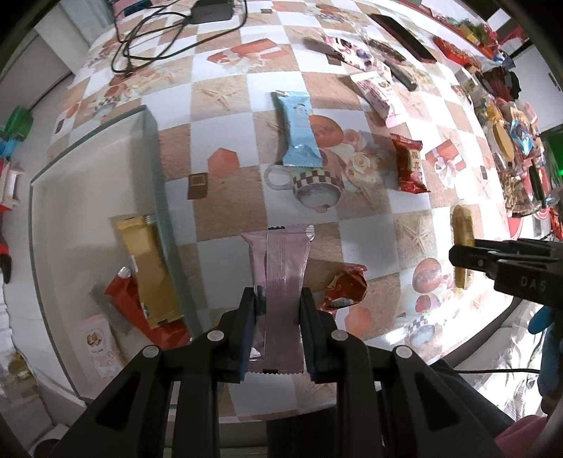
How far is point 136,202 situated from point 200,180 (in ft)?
0.220

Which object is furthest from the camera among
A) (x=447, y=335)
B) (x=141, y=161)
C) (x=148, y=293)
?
(x=447, y=335)

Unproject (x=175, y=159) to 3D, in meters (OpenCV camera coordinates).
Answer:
(-0.098, -0.078, 0.184)

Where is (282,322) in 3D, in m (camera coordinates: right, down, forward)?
(0.003, 0.043, 0.108)

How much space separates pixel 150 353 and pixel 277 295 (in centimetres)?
6.8

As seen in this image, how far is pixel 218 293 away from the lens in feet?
0.594

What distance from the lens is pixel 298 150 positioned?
18.2 centimetres

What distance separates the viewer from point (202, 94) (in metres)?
0.189

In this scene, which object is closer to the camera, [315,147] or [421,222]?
[315,147]

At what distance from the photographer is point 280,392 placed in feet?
0.579

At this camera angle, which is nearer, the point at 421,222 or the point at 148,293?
the point at 148,293

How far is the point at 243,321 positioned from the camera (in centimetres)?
8.7

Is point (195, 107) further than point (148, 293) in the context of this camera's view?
Yes

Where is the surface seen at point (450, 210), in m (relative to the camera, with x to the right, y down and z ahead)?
(0.222, -0.037, 0.210)

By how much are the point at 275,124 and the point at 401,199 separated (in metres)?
0.153

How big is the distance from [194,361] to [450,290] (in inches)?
11.23

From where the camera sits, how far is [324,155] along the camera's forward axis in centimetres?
19.7

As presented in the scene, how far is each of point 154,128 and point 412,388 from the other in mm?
261

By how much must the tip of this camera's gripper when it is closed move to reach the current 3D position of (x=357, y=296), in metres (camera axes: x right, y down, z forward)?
(0.065, 0.011, 0.030)

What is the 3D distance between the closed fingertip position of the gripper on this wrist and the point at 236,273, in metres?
0.063

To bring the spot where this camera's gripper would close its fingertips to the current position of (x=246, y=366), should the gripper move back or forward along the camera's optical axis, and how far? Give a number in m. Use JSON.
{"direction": "back", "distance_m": 0.058}

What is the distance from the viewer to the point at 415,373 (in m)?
0.052

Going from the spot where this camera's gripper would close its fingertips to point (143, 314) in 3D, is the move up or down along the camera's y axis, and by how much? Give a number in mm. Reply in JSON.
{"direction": "down", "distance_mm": 27}

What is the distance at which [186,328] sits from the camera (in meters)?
0.159

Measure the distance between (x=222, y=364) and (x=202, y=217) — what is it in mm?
141

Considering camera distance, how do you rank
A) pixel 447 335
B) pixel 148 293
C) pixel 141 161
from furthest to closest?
pixel 447 335, pixel 141 161, pixel 148 293

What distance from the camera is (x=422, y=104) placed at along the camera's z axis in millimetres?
217
